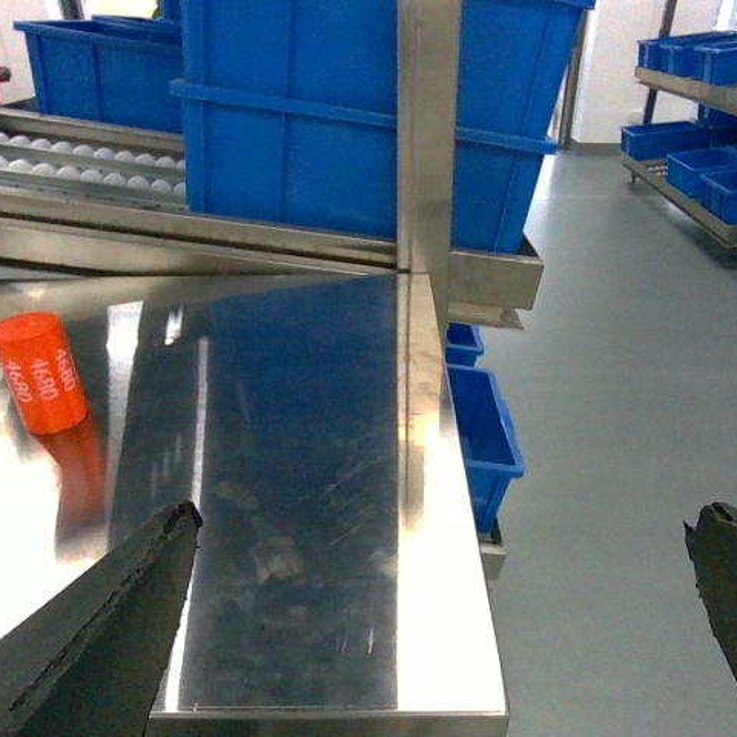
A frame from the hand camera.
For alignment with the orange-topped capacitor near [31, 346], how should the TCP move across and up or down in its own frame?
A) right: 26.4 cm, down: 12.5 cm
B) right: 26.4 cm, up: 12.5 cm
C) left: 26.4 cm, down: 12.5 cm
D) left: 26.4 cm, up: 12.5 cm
C
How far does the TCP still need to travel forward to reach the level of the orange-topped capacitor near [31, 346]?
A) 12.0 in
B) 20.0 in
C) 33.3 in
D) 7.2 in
A
